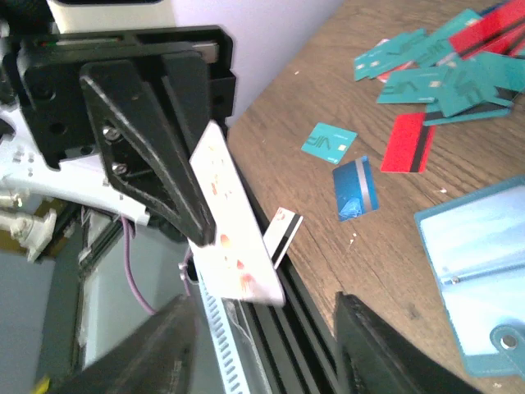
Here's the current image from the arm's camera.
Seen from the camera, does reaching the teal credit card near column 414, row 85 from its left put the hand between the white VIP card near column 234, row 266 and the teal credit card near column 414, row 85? yes
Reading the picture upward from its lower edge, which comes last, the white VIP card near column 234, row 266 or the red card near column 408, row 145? the red card
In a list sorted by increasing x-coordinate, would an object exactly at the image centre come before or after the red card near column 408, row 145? before
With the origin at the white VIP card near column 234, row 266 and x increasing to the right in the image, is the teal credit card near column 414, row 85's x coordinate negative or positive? positive
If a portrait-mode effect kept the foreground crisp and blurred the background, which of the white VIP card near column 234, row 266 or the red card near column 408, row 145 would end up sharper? the white VIP card
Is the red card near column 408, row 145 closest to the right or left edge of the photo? right
